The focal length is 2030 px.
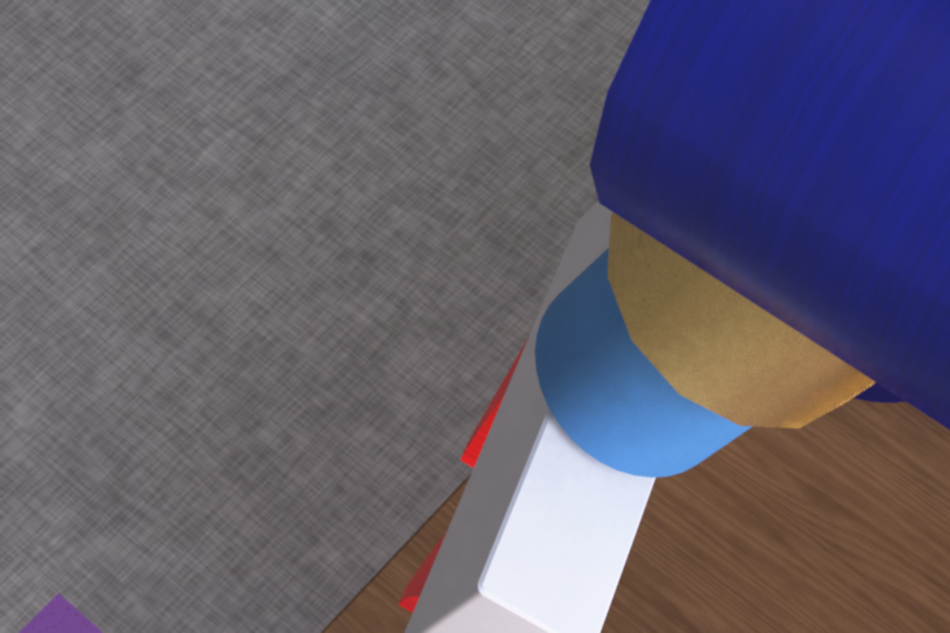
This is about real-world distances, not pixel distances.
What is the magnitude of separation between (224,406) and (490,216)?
32.9 cm

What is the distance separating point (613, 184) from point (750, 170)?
0.118 ft

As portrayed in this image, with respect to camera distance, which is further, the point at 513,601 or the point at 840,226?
the point at 513,601

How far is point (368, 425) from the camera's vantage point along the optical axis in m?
1.921

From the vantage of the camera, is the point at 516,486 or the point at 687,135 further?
the point at 516,486

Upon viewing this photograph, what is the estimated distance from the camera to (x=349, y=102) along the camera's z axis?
6.883ft

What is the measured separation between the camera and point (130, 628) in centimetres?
182.9

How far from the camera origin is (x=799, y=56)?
0.368m

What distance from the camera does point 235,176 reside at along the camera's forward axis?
2057mm

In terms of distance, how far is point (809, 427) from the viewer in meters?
0.969

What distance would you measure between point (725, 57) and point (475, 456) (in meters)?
0.258

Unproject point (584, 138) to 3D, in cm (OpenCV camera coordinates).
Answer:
(11.1, -18.1, 207.0)

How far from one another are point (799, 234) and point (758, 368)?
5.5cm

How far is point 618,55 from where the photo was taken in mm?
2119

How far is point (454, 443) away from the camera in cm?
191.0

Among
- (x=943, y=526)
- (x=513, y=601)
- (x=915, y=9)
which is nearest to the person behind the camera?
(x=915, y=9)

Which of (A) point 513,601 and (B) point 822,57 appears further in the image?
(A) point 513,601

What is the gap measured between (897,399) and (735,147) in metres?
0.614

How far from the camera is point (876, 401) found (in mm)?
969

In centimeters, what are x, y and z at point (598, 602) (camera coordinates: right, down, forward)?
(2.9, 6.7, 47.6)

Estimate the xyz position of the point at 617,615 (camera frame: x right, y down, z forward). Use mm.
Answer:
(65, 136, 926)

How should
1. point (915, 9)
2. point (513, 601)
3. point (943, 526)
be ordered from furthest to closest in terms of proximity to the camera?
point (943, 526)
point (513, 601)
point (915, 9)

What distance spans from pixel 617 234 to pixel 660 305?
0.024 m
